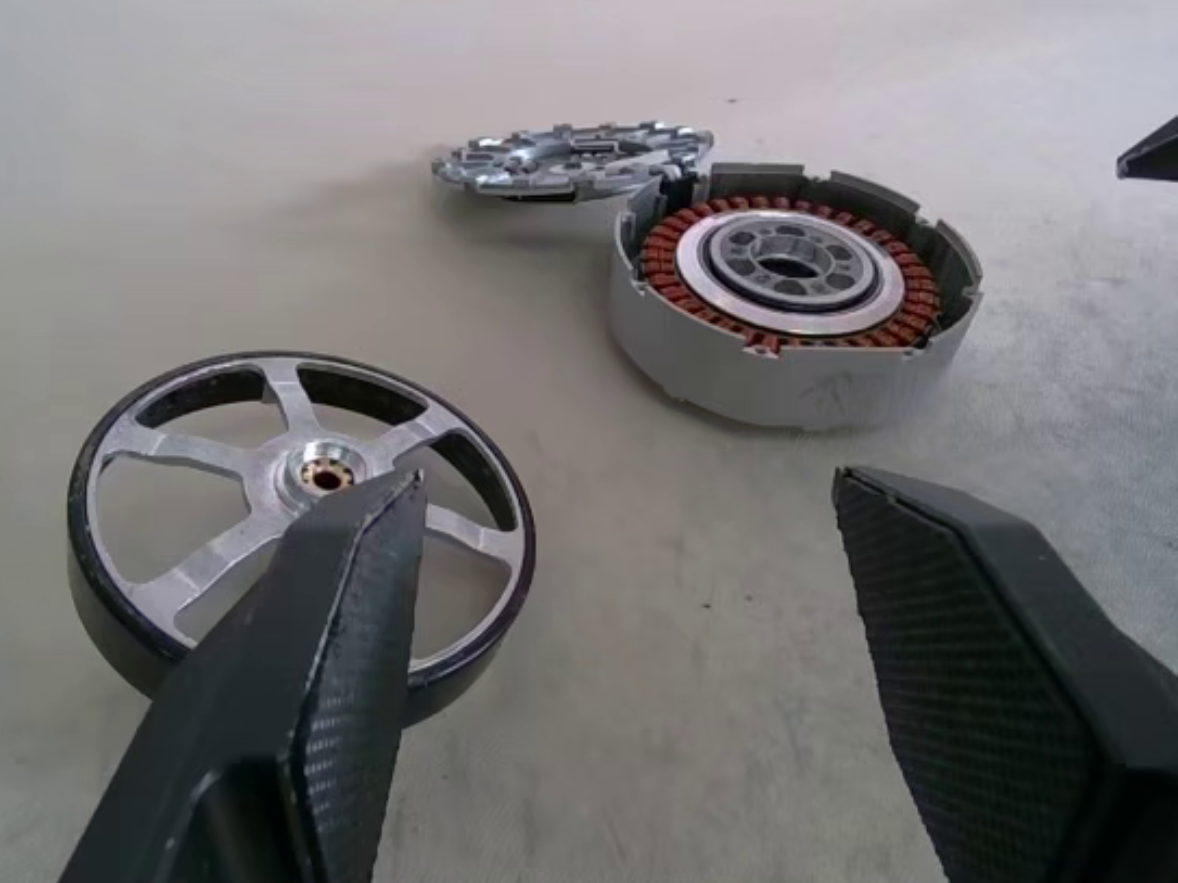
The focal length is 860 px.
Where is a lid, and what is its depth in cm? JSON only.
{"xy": [562, 165], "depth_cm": 27.2}
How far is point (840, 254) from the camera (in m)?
0.23
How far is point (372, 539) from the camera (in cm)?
8.0
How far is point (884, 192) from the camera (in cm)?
24.6
